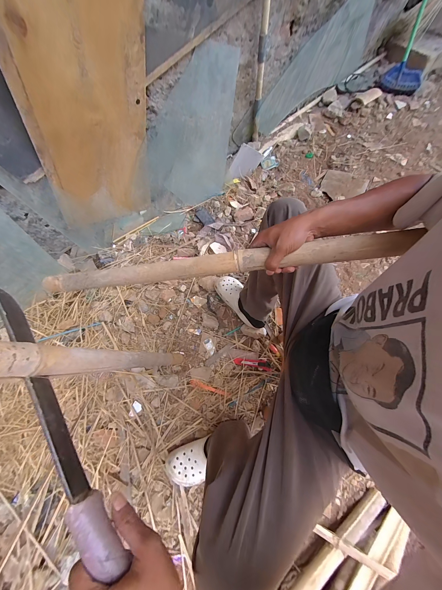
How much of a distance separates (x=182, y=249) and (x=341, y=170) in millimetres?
956

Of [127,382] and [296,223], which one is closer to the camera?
[296,223]

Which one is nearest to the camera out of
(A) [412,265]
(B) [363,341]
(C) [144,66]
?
(A) [412,265]

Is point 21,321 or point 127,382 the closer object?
point 21,321

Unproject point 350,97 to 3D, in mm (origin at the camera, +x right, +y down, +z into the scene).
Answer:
(773, -1188, 1289)

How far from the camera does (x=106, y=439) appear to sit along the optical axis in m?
0.702

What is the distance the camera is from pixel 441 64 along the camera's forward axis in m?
1.408

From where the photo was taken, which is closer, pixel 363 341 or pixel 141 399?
pixel 363 341

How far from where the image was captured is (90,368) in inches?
13.41

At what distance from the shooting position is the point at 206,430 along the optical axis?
73.4cm

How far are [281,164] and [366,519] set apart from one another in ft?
4.884

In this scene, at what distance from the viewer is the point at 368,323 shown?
1.155ft

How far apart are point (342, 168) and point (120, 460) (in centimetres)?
163.2

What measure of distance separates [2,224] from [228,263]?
850 millimetres

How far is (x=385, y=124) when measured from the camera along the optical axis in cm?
128.4

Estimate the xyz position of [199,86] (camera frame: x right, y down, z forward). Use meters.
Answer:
(-0.088, -0.839, 0.847)

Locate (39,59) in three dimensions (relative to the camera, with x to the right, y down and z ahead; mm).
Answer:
(-480, -621, 544)

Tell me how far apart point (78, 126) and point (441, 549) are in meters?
1.159

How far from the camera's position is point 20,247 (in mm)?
771

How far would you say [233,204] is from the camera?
1.094m

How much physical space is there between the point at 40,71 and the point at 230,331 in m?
0.974

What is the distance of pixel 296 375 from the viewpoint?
0.447 m

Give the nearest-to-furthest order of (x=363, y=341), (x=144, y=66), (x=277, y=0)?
(x=363, y=341) < (x=144, y=66) < (x=277, y=0)
